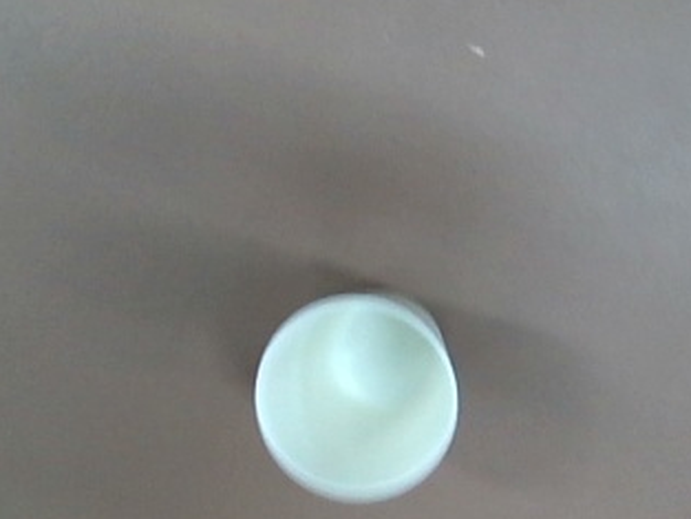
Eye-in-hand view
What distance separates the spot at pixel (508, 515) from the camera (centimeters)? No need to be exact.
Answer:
39 cm
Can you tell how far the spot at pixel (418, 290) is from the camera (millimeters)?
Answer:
384 mm
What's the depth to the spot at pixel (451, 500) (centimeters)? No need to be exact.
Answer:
39 cm
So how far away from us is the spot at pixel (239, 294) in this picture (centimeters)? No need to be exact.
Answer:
40 cm
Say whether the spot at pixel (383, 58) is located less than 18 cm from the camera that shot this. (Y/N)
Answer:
N
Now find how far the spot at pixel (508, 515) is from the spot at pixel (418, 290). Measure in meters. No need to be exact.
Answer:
0.11 m
